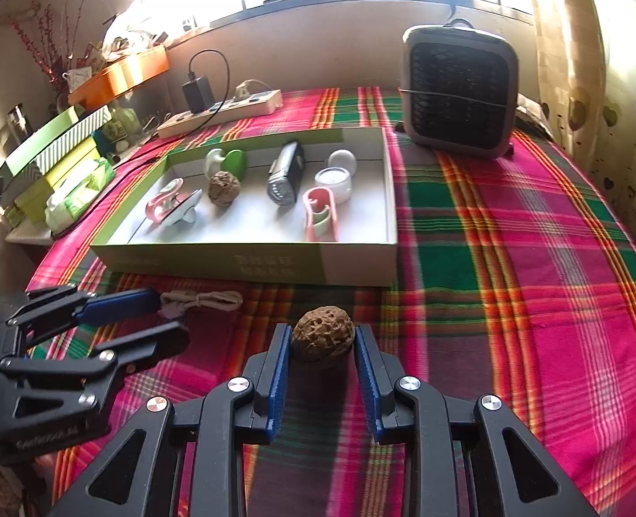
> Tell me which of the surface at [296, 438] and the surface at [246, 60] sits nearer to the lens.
The surface at [296, 438].
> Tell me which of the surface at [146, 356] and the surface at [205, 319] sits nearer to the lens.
The surface at [146, 356].
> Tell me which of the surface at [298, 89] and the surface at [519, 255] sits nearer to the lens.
The surface at [519, 255].
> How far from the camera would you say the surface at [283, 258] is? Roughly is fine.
Somewhere near 14cm.
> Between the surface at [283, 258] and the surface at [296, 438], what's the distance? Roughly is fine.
~9cm
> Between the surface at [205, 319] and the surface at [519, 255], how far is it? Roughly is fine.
I get 21cm.
